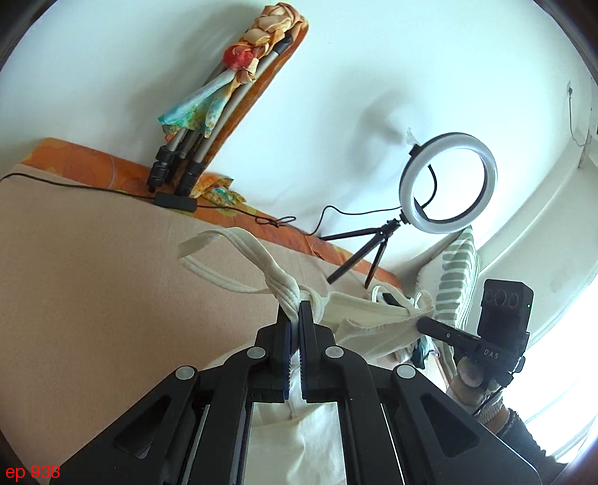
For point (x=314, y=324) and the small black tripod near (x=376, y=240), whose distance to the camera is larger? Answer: The small black tripod near (x=376, y=240) is deeper.
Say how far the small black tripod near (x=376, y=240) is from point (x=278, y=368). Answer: roughly 0.455 meters
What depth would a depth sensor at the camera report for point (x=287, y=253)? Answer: I'd estimate 0.440 meters.
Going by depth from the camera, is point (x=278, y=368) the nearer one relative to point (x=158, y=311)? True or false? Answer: true
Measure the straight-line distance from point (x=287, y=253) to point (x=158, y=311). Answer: It's about 0.275 meters.
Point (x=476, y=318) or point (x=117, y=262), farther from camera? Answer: Point (x=476, y=318) lies farther out.
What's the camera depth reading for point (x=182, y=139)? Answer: Around 0.268 meters.
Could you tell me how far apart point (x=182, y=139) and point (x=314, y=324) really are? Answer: approx 0.300 meters
